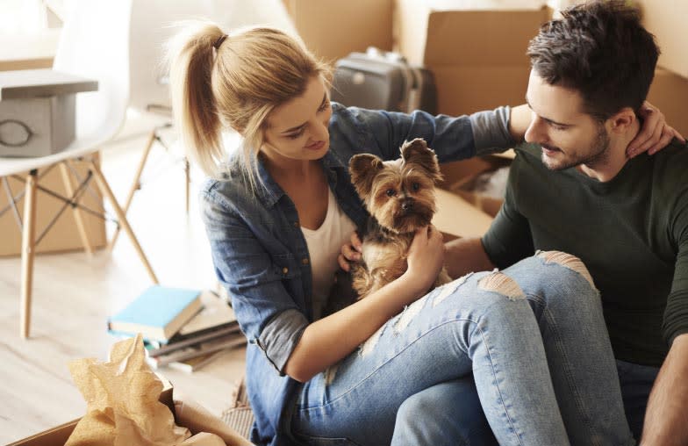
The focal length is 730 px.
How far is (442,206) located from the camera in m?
2.53

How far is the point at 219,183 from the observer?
151 cm

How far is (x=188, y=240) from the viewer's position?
329 cm

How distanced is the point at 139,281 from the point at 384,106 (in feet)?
3.95

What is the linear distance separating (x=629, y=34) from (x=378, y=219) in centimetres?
62

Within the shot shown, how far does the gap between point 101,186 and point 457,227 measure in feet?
4.44

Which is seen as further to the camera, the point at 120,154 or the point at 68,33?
the point at 120,154

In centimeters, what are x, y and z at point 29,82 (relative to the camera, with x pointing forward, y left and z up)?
(240, 104, 47)

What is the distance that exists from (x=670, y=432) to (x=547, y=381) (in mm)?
227

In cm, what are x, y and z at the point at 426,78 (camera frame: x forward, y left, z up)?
(287, -32, 57)

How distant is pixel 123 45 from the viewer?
8.86 feet

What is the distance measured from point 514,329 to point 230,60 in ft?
2.48

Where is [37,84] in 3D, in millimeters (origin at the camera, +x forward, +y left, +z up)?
(2367, 1001, 451)

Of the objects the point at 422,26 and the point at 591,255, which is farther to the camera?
the point at 422,26

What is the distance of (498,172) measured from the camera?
2.66m

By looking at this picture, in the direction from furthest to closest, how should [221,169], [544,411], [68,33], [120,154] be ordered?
[120,154]
[68,33]
[221,169]
[544,411]

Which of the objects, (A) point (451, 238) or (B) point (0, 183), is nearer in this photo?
(A) point (451, 238)

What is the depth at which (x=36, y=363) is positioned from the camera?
94.0 inches

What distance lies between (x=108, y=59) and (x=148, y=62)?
0.23m

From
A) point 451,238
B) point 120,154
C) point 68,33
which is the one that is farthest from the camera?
point 120,154

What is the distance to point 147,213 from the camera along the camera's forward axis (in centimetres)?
356

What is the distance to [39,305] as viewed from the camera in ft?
8.91

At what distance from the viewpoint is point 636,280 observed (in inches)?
60.6
